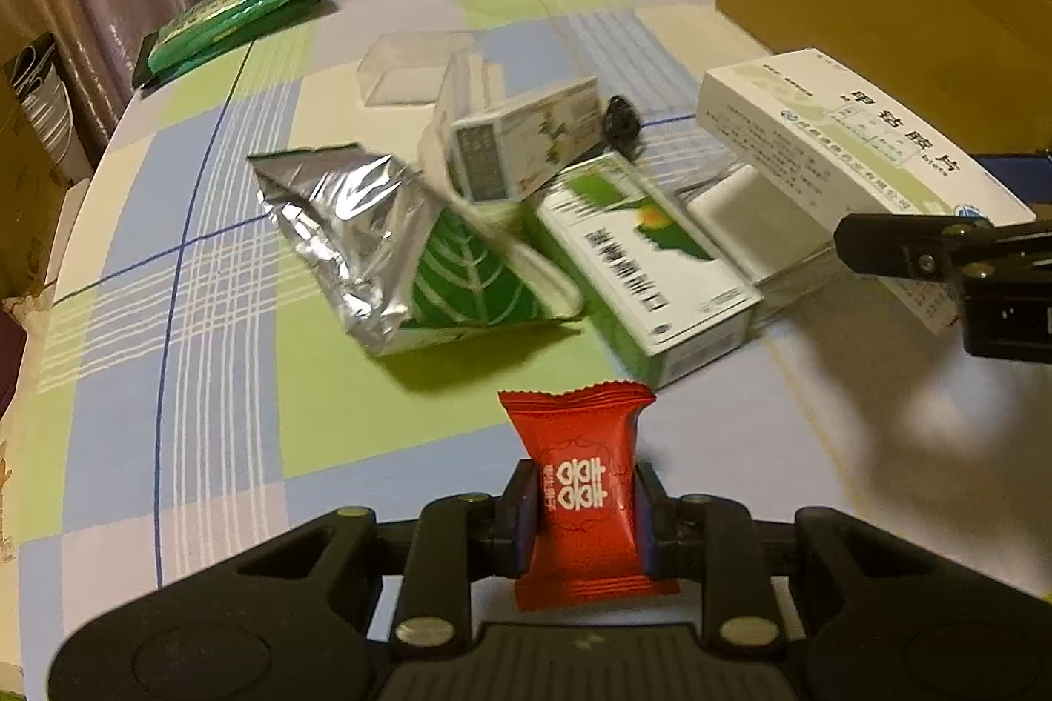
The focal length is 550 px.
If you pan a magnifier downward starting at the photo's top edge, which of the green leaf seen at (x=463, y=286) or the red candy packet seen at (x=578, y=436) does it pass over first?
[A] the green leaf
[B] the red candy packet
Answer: [A]
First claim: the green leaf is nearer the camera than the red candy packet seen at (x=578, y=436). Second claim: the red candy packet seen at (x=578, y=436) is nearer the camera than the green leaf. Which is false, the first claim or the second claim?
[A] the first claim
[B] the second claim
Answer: [A]
